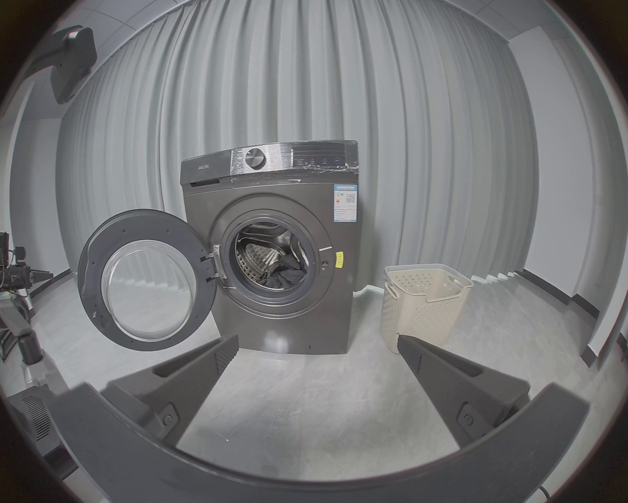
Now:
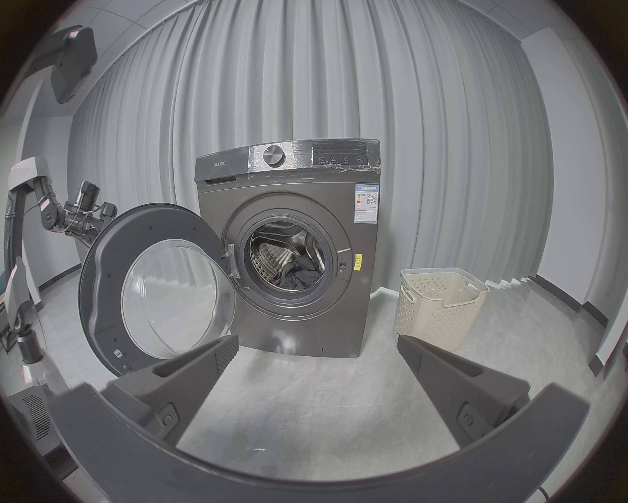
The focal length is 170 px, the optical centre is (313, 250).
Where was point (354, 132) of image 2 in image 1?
[337, 134]
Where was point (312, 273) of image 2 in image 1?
[297, 272]
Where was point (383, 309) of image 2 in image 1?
[371, 307]
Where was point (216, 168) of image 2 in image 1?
[200, 171]
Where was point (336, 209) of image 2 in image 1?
[316, 208]
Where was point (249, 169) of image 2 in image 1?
[232, 172]
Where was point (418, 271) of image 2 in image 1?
[402, 268]
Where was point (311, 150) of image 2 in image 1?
[291, 152]
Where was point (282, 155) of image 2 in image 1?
[263, 158]
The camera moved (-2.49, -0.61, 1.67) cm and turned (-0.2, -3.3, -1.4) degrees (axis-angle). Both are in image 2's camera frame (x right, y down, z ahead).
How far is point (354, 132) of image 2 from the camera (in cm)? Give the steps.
In image 1: (337, 134)
Lens distortion: too large to triangulate
Estimated depth: about 84.5 cm
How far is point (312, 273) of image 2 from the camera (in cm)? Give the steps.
In image 1: (297, 272)
Lens distortion: small
With the camera's turn undone = (297, 272) rotated by (0.2, 3.3, 1.4) degrees = (306, 271)
Disparity in x = 306 - 312 = -6 px, too small to triangulate
Estimated depth: about 69.5 cm
